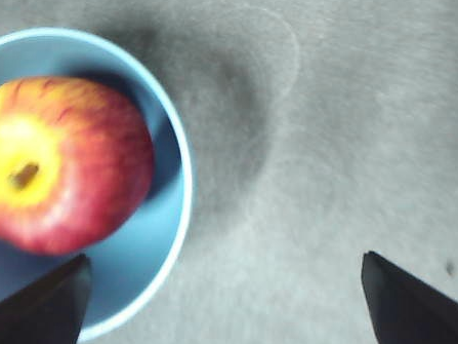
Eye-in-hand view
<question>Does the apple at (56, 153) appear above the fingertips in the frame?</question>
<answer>Yes.</answer>
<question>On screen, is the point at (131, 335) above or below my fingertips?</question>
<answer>The point at (131, 335) appears below the fingertips in the image.</answer>
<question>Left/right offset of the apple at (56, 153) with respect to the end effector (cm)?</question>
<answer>Best guess: 6.2 centimetres left.</answer>
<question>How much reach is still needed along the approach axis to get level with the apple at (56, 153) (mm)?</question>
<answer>Estimated 52 millimetres.</answer>
